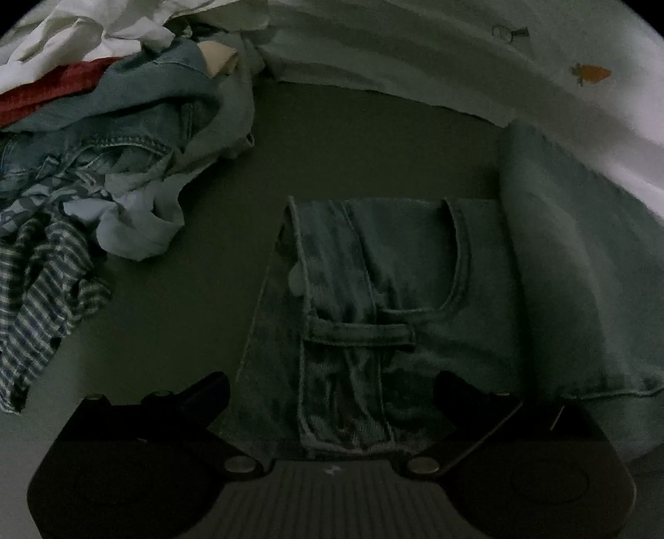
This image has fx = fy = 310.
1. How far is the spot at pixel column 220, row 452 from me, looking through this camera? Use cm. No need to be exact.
6 centimeters.
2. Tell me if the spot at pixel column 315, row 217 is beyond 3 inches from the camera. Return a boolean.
True
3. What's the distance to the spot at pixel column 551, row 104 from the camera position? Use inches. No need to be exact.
11 inches.
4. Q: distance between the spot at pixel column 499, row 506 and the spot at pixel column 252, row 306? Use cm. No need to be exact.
17 centimeters.
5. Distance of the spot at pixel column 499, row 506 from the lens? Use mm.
43 millimeters.
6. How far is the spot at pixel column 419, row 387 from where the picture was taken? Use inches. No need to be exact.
6 inches.
